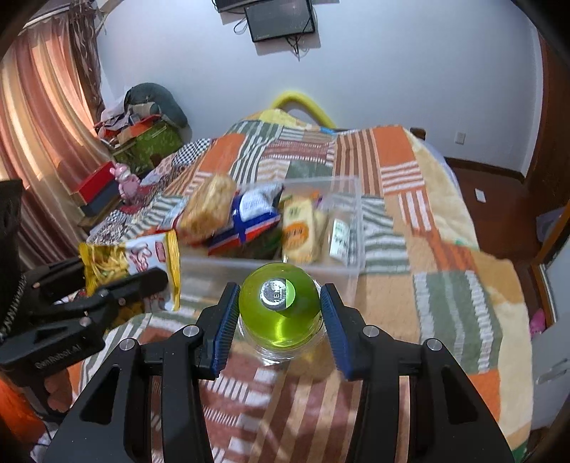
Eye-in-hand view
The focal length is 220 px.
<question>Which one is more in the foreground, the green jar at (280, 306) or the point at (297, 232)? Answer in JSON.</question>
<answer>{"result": "green jar"}</answer>
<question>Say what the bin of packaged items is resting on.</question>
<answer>a patchwork quilt</answer>
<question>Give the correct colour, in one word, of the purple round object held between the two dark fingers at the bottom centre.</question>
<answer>green</answer>
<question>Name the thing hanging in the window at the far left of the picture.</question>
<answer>a curtain</answer>
